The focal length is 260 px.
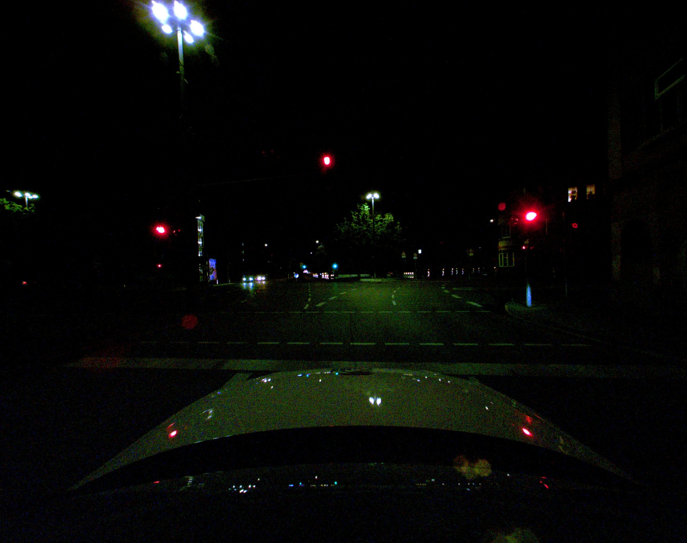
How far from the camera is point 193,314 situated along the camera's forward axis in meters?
9.61

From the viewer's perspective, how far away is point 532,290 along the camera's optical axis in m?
15.4

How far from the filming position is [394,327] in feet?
22.6

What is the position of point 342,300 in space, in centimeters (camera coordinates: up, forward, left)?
(-157, 1359, 30)

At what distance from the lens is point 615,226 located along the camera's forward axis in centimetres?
825

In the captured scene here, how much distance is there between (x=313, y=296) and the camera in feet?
52.2

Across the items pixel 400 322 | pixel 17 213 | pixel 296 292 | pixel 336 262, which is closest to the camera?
pixel 400 322

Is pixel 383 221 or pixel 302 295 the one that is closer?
pixel 302 295

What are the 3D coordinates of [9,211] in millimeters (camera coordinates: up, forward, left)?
(6492, 28852, 38034)

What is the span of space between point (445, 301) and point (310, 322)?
7.17m

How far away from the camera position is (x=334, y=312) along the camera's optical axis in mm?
9549

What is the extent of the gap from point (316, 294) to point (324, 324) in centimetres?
995

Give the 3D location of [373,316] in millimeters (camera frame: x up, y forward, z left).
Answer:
(-1531, 8508, -838)

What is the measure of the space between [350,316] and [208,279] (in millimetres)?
35251

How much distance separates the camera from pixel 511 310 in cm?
899

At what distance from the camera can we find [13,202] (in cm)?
2849

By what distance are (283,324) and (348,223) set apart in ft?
117

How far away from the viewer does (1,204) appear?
28852 millimetres

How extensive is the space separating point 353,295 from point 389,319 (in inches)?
322

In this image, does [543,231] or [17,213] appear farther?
[17,213]

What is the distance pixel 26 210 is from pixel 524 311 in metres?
48.7

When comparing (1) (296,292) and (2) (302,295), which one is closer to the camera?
(2) (302,295)

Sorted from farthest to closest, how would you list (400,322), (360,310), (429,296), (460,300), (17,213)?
1. (17,213)
2. (429,296)
3. (460,300)
4. (360,310)
5. (400,322)
